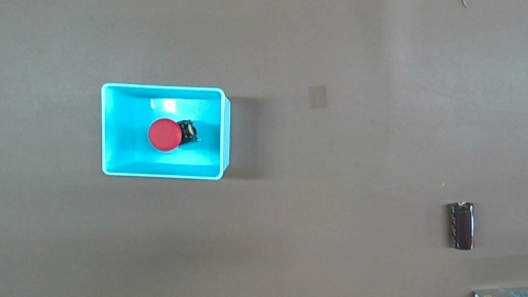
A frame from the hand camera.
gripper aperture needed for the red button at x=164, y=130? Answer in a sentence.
The real-world width of the red button at x=164, y=130 is close to 3.7 centimeters.
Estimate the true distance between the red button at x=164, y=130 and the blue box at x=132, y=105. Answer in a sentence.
Taking depth into account, the red button at x=164, y=130 and the blue box at x=132, y=105 are 10.0 centimeters apart.
